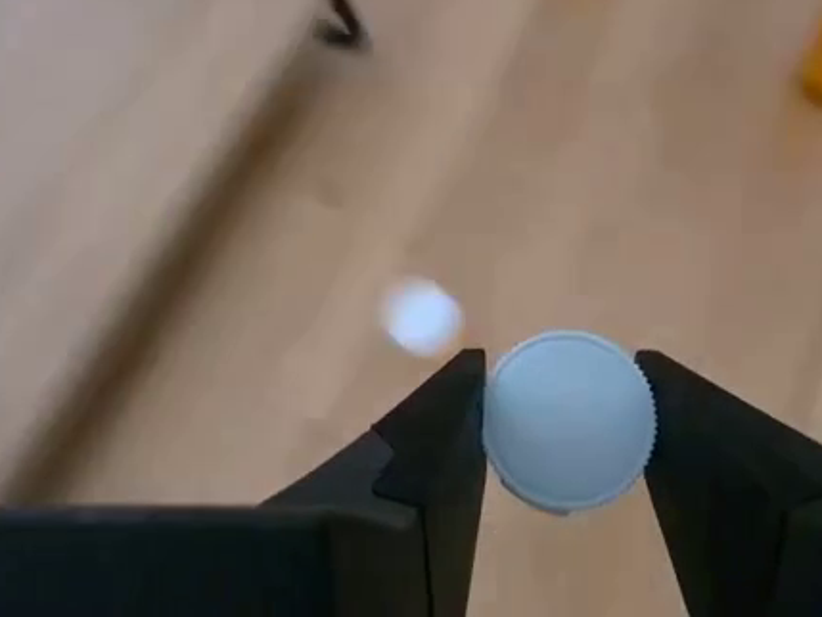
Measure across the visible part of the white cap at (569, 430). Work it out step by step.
Actual span ≈ 2.6 cm
Edges: (569, 332), (569, 510)
Apparent span = 510 − 332 = 178 px
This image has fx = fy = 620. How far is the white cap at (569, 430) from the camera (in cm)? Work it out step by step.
Distance from the camera = focal length × actual span / apparent span = 620 × 2.6 / 178 = 9.1 cm
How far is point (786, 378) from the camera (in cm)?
26.3
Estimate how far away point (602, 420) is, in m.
0.091
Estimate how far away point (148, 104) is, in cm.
29.5
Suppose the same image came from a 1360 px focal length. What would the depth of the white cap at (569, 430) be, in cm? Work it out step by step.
Distance from the camera = focal length × actual span / apparent span = 1360 × 2.6 / 178 = 19.9 cm
